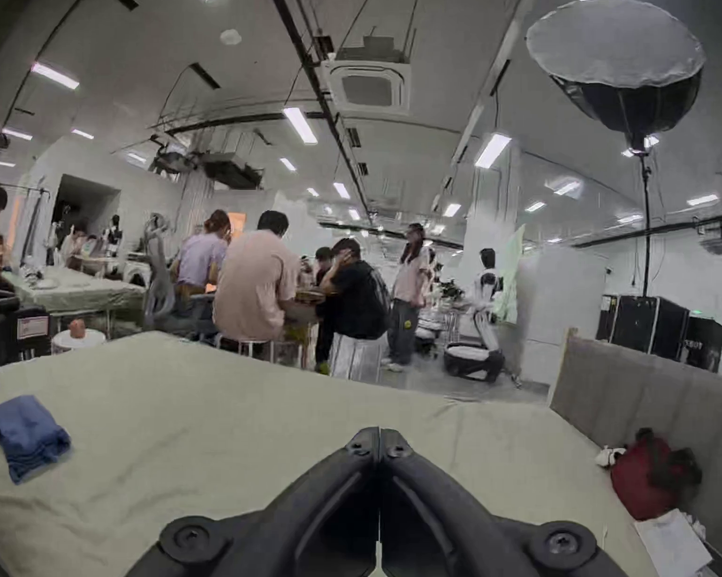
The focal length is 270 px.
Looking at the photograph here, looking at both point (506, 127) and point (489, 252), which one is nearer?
point (489, 252)

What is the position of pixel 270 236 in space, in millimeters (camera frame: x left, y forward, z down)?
(557, 1576, -324)

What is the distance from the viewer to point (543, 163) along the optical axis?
5415 millimetres

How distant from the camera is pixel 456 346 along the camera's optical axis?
2.97 m

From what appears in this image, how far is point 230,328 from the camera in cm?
142.9

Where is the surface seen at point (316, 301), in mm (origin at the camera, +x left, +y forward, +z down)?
(355, 2108, 98)

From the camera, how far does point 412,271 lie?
9.625ft

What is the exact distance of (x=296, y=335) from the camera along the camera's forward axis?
2121 millimetres

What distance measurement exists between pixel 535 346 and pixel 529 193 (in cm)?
559.9

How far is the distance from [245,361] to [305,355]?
3.741 feet

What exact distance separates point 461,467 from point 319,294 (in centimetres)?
165.7

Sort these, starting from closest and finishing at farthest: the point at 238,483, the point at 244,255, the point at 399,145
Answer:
the point at 238,483
the point at 244,255
the point at 399,145

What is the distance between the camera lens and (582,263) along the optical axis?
2500 millimetres

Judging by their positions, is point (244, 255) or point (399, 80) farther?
point (399, 80)

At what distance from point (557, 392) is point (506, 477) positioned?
2.211 ft

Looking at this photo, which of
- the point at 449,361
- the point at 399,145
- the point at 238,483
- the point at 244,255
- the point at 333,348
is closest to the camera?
the point at 238,483

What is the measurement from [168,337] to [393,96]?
11.322ft

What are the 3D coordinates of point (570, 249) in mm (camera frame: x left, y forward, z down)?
(-2509, 2558, -537)

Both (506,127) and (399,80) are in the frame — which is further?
(506,127)

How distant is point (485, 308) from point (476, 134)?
4844 millimetres

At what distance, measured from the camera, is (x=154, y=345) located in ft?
3.17

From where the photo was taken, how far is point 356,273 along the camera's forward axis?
80.63 inches

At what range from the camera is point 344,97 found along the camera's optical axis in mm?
3010
